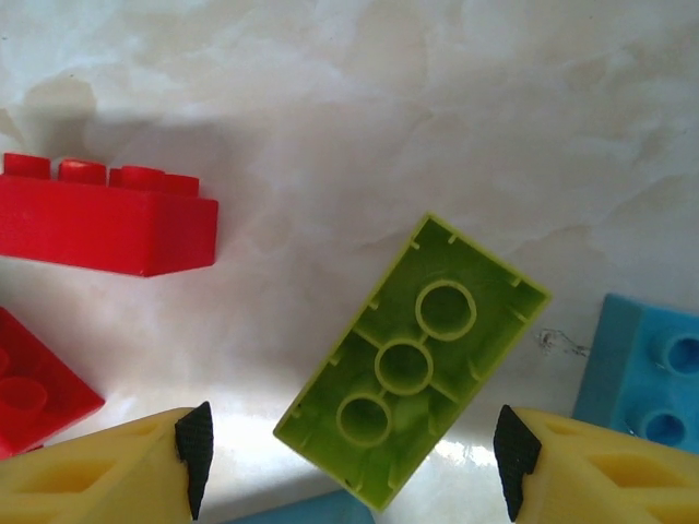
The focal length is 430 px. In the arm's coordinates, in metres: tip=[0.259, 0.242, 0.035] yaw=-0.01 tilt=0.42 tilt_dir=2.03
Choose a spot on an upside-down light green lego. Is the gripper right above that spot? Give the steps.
Upside-down light green lego: at (413, 360)
Where the gripper would land: (358, 413)
Gap right in the image ≈ 0.012 m
Gap up in the image ≈ 0.012 m
Image right, in the arm's axes = (cos(yaw), sin(yaw)) = (cos(-0.01), sin(-0.01)) = (1.000, -0.010)
Image up, in the arm's axes = (-sin(yaw), cos(yaw)) = (0.010, 1.000)
Move = gap right × image right + gap up × image up = 0.012 × (1.000, -0.010) + 0.012 × (0.010, 1.000) = (0.012, 0.012) m
New position = tip + move = (0.259, 0.242) + (0.012, 0.012) = (0.271, 0.254) m
Distance to move = √(0.012² + 0.012²) = 0.017 m
Lined up (within 0.02 m)? 0.017 < 0.02, so yes
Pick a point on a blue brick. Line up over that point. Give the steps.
Blue brick: at (650, 371)
Where the gripper would land: (358, 413)
Gap right in the image ≈ 0.062 m
Gap up in the image ≈ 0.014 m
Image right, in the arm's axes = (cos(yaw), sin(yaw)) = (cos(-0.01), sin(-0.01)) = (1.000, -0.010)
Image up, in the arm's axes = (-sin(yaw), cos(yaw)) = (0.010, 1.000)
Move = gap right × image right + gap up × image up = 0.062 × (1.000, -0.010) + 0.014 × (0.010, 1.000) = (0.062, 0.013) m
New position = tip + move = (0.259, 0.242) + (0.062, 0.013) = (0.321, 0.255) m
Distance to move = √(0.062² + 0.013²) = 0.063 m
Lined up to begin with (within 0.02 m)? 0.063 ≥ 0.02, so no
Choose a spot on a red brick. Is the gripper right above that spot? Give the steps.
Red brick: at (104, 218)
Where the gripper would land: (358, 413)
Gap right in the image ≈ -0.054 m
Gap up in the image ≈ 0.046 m
Image right, in the arm's axes = (cos(yaw), sin(yaw)) = (cos(-0.01), sin(-0.01)) = (1.000, -0.010)
Image up, in the arm's axes = (-sin(yaw), cos(yaw)) = (0.010, 1.000)
Move = gap right × image right + gap up × image up = -0.054 × (1.000, -0.010) + 0.046 × (0.010, 1.000) = (-0.054, 0.047) m
New position = tip + move = (0.259, 0.242) + (-0.054, 0.047) = (0.205, 0.289) m
Distance to move = √((-0.054)² + 0.047²) = 0.072 m
Lined up (within 0.02 m)? 0.072 ≥ 0.02, so no
